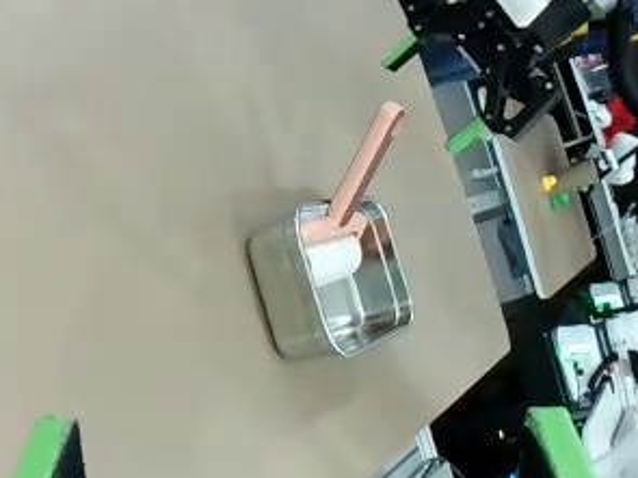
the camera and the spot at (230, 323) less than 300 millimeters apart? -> No
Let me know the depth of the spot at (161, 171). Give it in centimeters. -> 55.5
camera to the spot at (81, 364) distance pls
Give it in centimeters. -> 43.5
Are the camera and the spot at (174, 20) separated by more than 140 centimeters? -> No
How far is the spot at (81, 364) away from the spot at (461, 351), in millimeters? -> 648
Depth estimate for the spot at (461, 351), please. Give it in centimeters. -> 99.4
